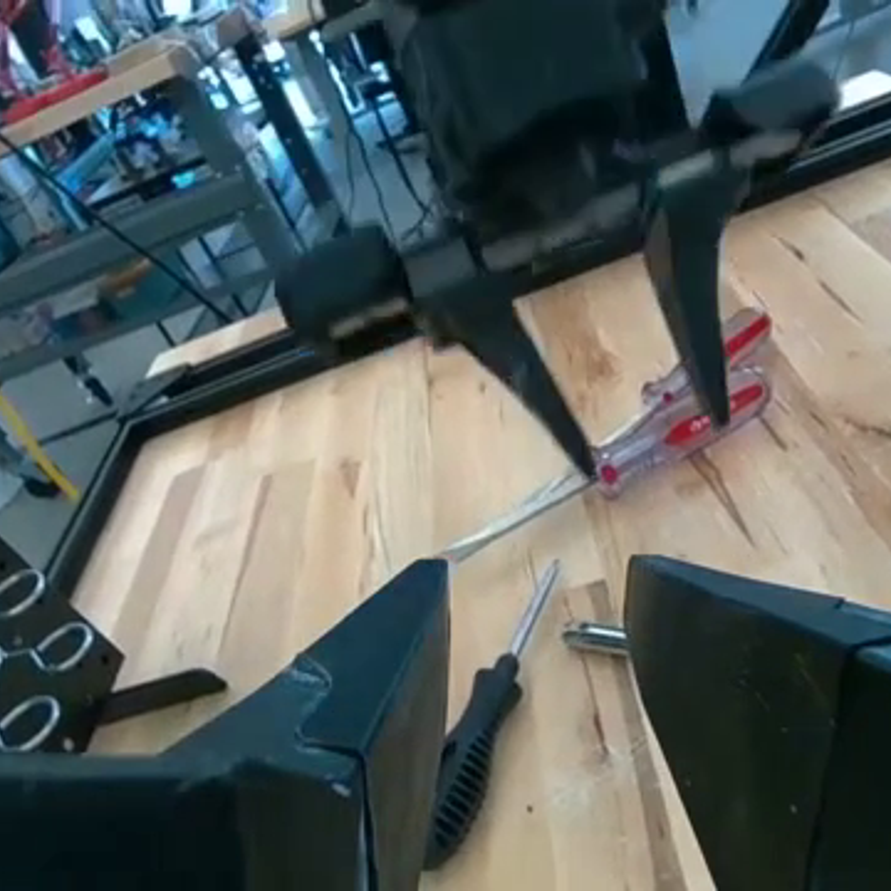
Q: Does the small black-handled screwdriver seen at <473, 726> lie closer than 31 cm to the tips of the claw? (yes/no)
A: Yes.
